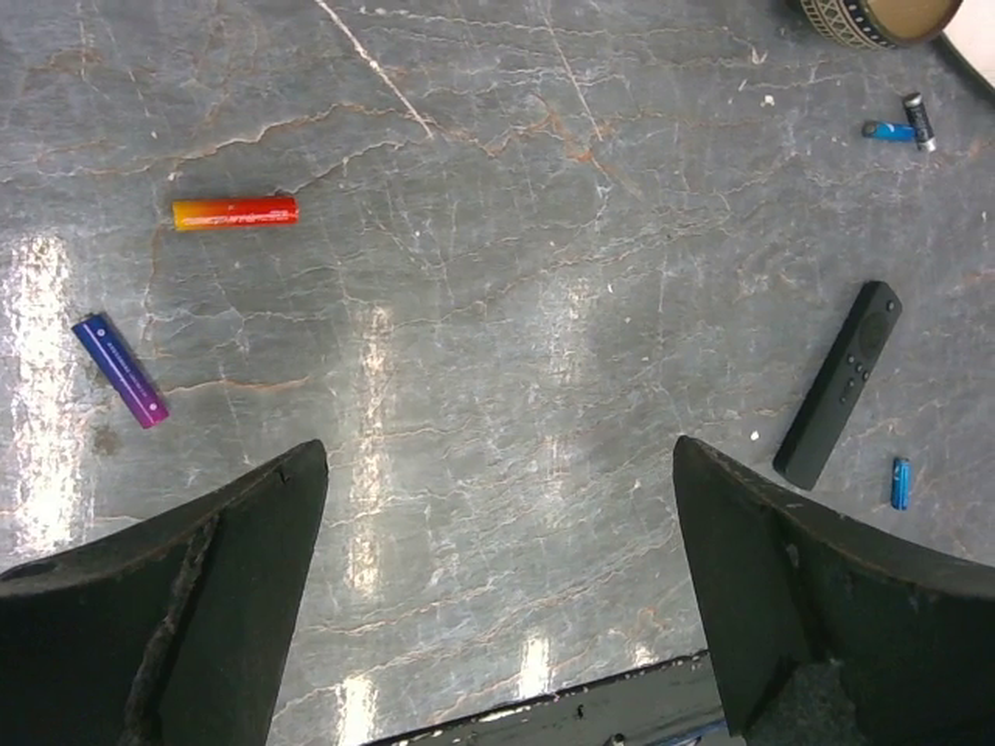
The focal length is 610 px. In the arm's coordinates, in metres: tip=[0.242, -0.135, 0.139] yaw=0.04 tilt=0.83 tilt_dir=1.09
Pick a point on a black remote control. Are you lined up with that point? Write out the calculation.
Black remote control: pixel (816, 428)
Going straight down, the gripper lands at: (356, 375)
Gap right in the picture ≈ 0.303 m
Gap up in the picture ≈ -0.061 m
Picture right, in the arm's axes = (cos(yaw), sin(yaw)) = (cos(0.04), sin(0.04)) = (0.999, 0.040)
Picture up, in the arm's axes = (-sin(yaw), cos(yaw)) = (-0.040, 0.999)
Move = gap right · picture right + gap up · picture up = 0.303 · (0.999, 0.040) + (-0.061) · (-0.040, 0.999) = (0.305, -0.049) m
Target = tip + move = (0.242, -0.135) + (0.305, -0.049) = (0.547, -0.184) m
Length of the move = √(0.305² + (-0.049)²) = 0.309 m
Lined up (within 0.02 m)? 0.309 ≥ 0.02, so no
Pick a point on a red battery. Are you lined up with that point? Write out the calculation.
Red battery: pixel (257, 210)
Going straight down, the gripper lands at: (356, 375)
Gap right in the picture ≈ -0.037 m
Gap up in the picture ≈ 0.068 m
Picture right, in the arm's axes = (cos(yaw), sin(yaw)) = (cos(0.04), sin(0.04)) = (0.999, 0.040)
Picture up, in the arm's axes = (-sin(yaw), cos(yaw)) = (-0.040, 0.999)
Move = gap right · picture right + gap up · picture up = -0.037 · (0.999, 0.040) + 0.068 · (-0.040, 0.999) = (-0.040, 0.066) m
Target = tip + move = (0.242, -0.135) + (-0.040, 0.066) = (0.202, -0.069) m
Length of the move = √((-0.040)² + 0.066²) = 0.077 m
Lined up (within 0.02 m)? 0.077 ≥ 0.02, so no
